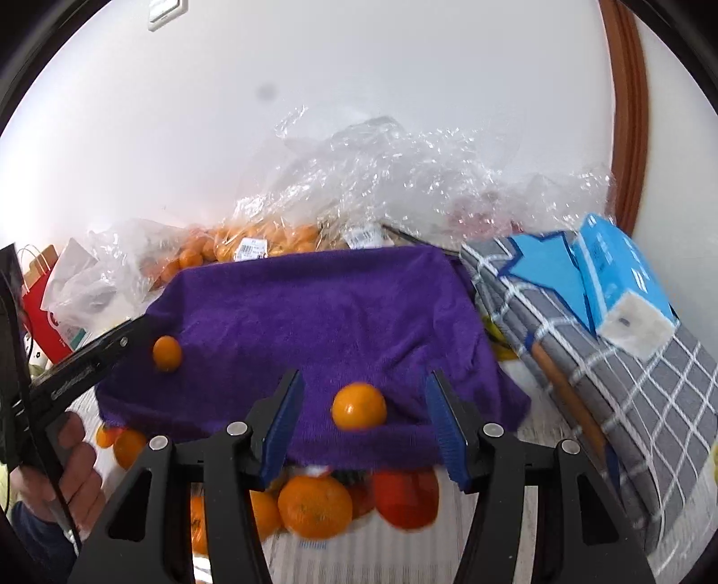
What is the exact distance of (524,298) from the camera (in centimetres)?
18.8

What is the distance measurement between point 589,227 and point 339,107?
36.6 cm

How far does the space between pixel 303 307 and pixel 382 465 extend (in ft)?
0.583

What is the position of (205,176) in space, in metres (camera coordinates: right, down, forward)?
(-0.274, -0.222, 0.381)

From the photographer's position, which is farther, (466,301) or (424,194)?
(424,194)

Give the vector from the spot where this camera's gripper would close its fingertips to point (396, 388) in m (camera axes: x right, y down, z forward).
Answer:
(0.022, 0.023, 0.065)

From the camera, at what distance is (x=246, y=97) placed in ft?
1.001

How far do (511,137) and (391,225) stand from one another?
0.841 feet

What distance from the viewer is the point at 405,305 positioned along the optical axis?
26.0 centimetres

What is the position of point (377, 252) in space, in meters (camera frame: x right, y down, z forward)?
(0.014, -0.058, 0.294)

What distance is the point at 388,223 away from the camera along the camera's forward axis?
0.329 meters

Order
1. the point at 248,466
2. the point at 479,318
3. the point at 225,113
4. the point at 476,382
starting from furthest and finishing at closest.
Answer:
the point at 225,113, the point at 479,318, the point at 476,382, the point at 248,466

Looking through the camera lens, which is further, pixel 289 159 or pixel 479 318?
pixel 289 159

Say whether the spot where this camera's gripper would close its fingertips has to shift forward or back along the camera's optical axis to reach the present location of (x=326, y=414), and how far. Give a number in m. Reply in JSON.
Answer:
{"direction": "forward", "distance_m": 0.055}

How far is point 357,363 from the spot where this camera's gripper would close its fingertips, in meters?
0.090

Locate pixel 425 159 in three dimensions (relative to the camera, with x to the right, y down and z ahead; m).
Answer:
(0.085, -0.203, 0.339)

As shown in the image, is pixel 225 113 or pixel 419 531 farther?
pixel 225 113

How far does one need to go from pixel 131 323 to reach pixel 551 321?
1.006 ft

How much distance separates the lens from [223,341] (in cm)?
24.8

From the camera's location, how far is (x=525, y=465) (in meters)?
0.061

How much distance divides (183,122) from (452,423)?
53.8cm

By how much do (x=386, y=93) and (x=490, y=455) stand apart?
1.383ft

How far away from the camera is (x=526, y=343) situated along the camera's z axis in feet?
0.626

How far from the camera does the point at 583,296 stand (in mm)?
213

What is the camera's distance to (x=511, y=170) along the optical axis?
35.1 cm

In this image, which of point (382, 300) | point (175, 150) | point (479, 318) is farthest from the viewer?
point (175, 150)

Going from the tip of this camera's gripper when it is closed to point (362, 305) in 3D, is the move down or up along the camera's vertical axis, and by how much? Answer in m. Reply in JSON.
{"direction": "up", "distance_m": 0.037}
